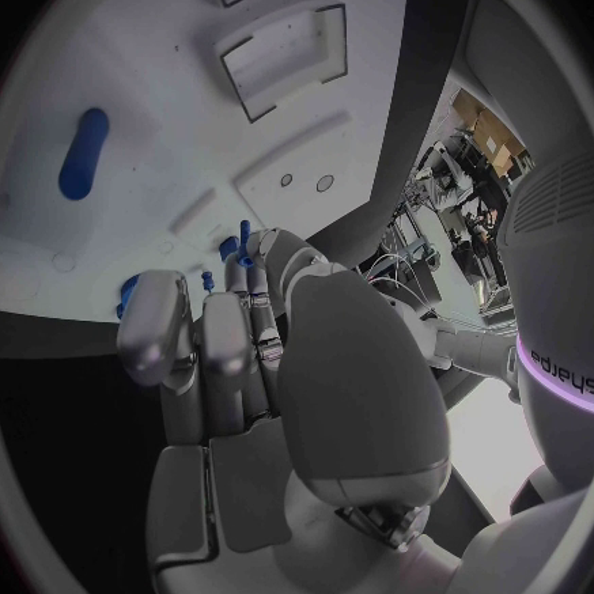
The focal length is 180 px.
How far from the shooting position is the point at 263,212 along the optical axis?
185 mm

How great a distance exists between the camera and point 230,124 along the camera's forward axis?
0.323 ft

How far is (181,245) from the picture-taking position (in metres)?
0.161

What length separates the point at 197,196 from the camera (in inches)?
5.11

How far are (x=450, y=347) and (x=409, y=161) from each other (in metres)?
0.405

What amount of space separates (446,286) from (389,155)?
10.193 feet

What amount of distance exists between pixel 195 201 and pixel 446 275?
10.804ft

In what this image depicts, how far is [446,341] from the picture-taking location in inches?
15.71

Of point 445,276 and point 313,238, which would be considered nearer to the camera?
point 313,238

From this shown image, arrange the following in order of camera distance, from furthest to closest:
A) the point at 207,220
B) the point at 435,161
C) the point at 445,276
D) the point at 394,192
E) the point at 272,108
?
the point at 445,276
the point at 435,161
the point at 394,192
the point at 207,220
the point at 272,108

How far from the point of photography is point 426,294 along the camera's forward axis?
1.264m

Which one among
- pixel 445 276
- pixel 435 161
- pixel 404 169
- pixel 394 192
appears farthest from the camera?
pixel 445 276

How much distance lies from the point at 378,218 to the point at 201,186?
35.6 centimetres

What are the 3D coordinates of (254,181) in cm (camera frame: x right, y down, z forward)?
(-3.7, -8.0, 14.5)

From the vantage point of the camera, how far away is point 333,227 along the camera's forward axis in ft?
1.020

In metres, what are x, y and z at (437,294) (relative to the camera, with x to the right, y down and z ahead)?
(1.134, -0.030, 1.229)

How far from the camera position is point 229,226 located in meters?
0.177

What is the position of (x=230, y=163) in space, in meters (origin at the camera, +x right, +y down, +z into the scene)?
(-0.052, -0.083, 0.124)

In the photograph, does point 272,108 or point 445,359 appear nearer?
point 272,108

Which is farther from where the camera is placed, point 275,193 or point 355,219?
point 355,219

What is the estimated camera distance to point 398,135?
0.172 m

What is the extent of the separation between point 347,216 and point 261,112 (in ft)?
0.789

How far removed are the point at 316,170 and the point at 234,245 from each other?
4.07 inches
